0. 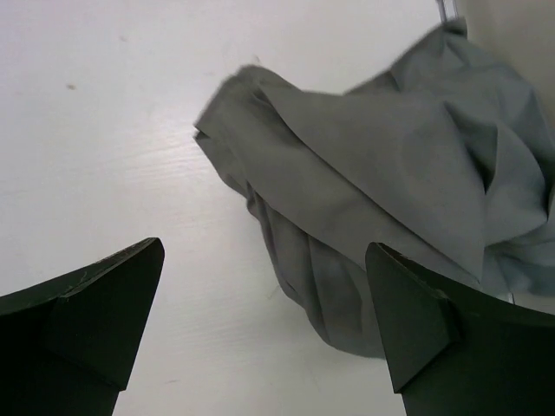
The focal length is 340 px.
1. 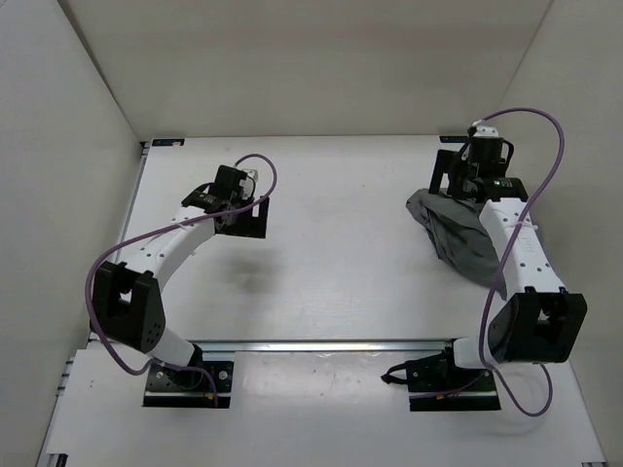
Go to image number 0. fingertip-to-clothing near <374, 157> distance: 0.16m
